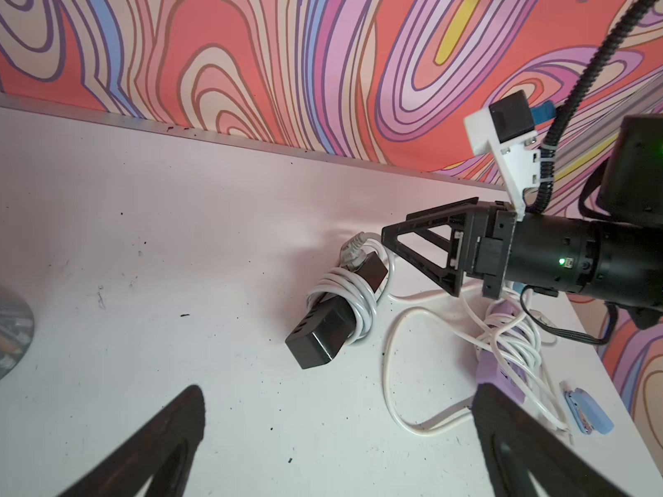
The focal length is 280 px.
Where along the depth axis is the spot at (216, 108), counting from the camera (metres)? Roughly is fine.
The spot at (216, 108) sits 0.39 metres from the camera.
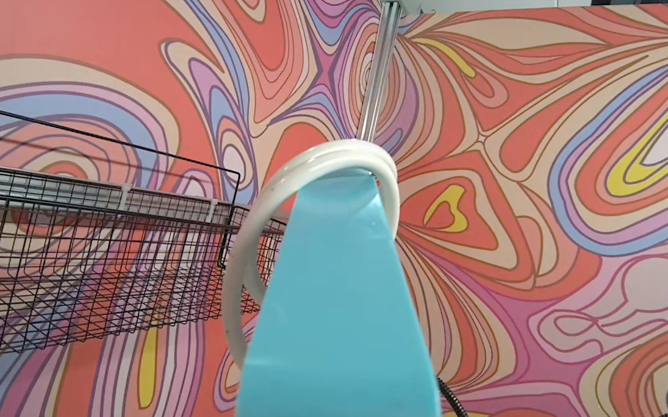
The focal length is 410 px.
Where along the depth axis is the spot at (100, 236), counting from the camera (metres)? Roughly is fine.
The spot at (100, 236) sits 0.48 metres from the camera.
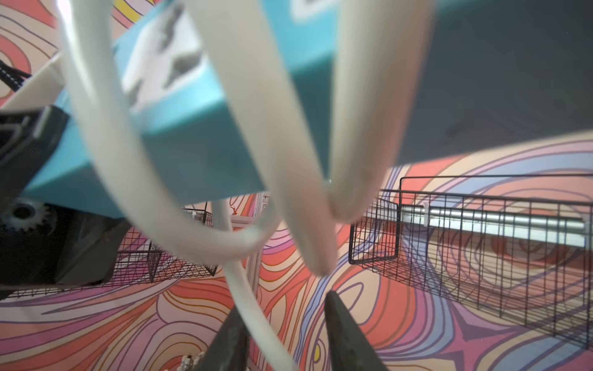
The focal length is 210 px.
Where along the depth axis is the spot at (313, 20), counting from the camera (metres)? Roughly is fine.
The spot at (313, 20) sits 0.03 metres from the camera.
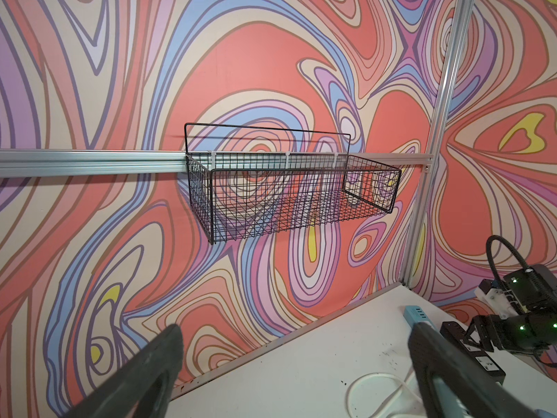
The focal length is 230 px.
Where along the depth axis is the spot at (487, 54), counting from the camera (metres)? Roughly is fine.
The spot at (487, 54) sits 0.61 metres from the camera.
